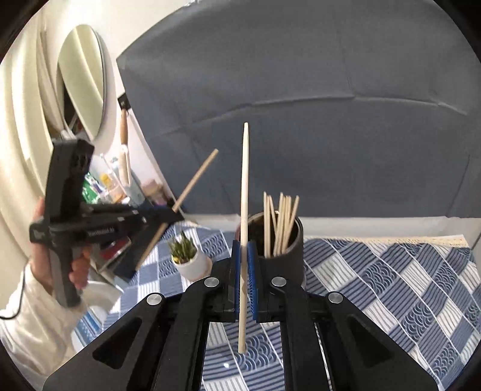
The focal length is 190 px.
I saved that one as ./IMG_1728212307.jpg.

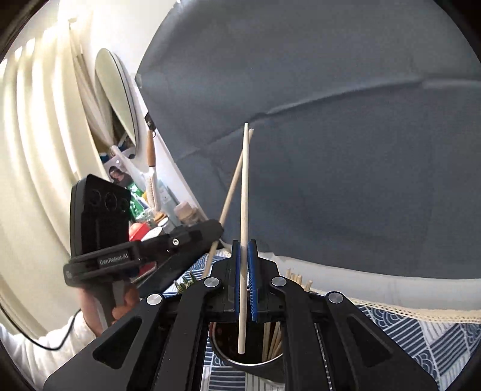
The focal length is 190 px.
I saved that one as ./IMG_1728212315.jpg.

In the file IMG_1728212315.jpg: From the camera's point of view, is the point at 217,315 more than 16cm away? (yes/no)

no

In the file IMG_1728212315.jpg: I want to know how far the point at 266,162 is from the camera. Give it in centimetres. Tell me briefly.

29.2cm.

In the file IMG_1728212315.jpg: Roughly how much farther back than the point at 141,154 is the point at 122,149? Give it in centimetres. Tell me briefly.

That's about 39.1cm.

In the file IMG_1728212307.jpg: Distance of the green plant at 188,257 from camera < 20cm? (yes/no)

no

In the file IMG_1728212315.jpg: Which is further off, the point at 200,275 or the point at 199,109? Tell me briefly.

The point at 200,275 is further.

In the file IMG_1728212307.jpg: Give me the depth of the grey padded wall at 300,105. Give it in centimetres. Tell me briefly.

Roughly 31.4cm.

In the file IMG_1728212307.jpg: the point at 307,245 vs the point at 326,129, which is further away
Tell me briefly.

That's the point at 307,245.

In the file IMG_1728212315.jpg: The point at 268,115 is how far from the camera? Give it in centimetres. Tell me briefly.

That's 23.7cm.

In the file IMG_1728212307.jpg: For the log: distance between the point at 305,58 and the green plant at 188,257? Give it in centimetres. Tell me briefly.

Approximately 47.9cm.

